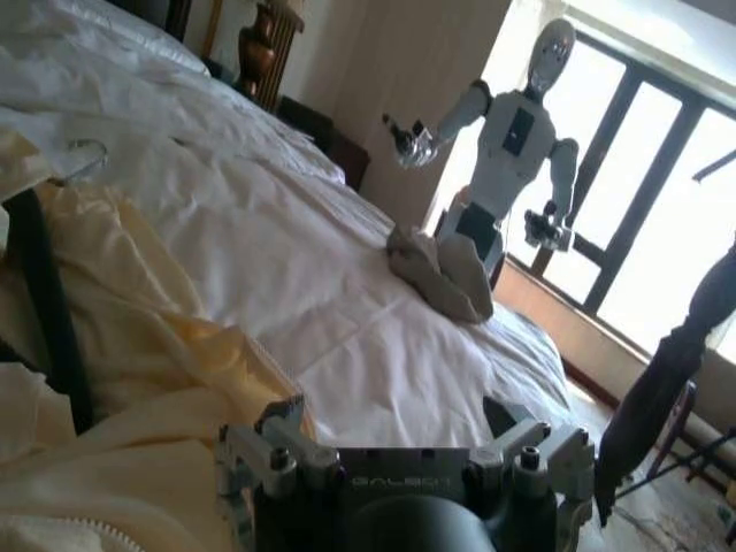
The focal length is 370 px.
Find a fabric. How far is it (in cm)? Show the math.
Location: (415, 261)
Edge pixels: (390, 267), (487, 282)
Size in the image = √((487 - 390)² + (282 - 267)²) = 98 px
Real size ≈ 29.0 cm
Depth = focal length × real size / size in the image = 370 × 29.0 / 98 = 109.5 cm
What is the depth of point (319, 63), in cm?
316.3
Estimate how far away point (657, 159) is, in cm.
378.6
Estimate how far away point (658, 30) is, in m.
3.05
